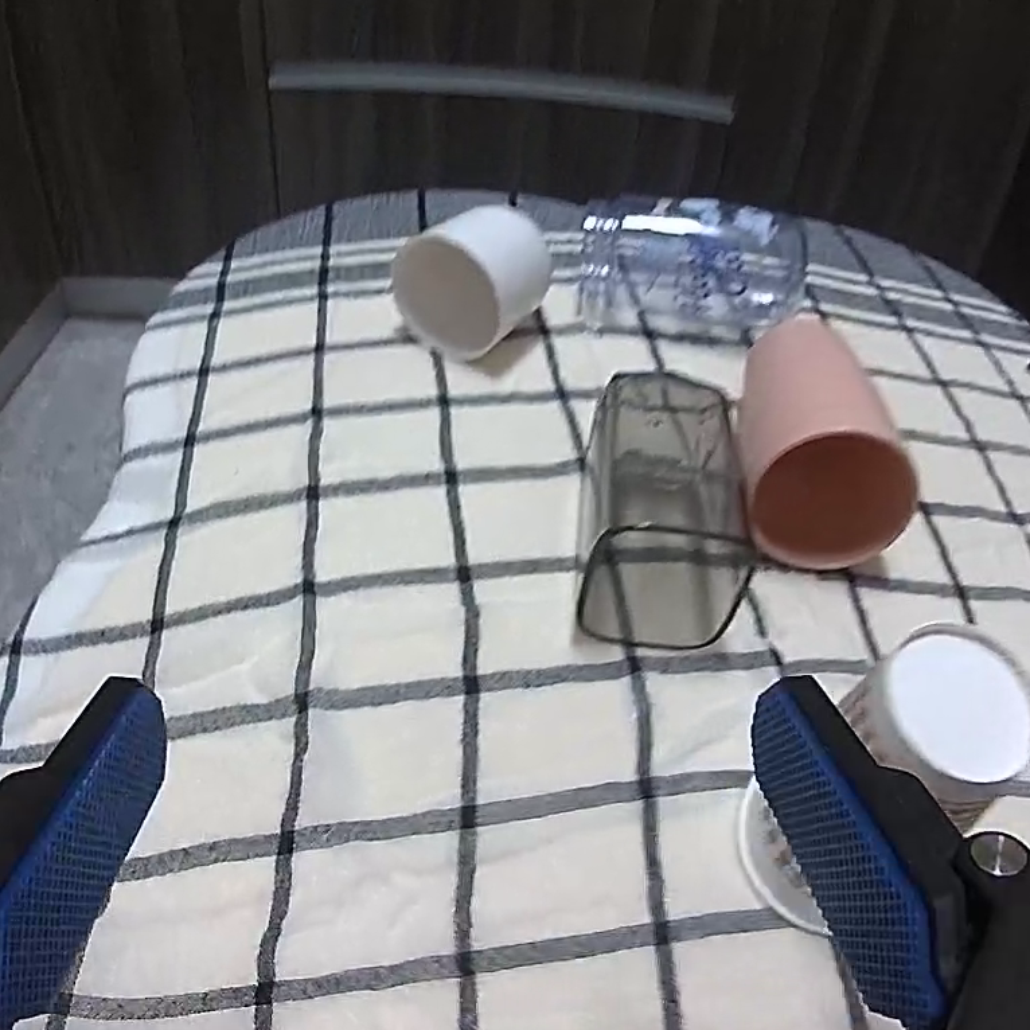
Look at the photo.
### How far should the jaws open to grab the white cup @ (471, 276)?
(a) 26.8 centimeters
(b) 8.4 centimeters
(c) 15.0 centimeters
b

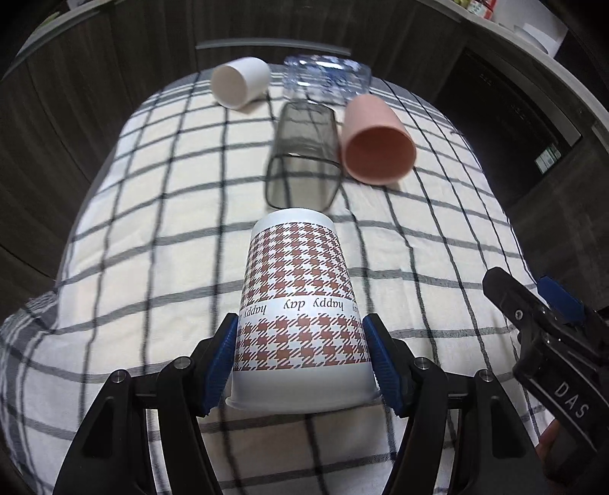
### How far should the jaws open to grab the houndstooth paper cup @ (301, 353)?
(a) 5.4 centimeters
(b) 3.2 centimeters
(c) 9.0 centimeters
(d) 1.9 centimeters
a

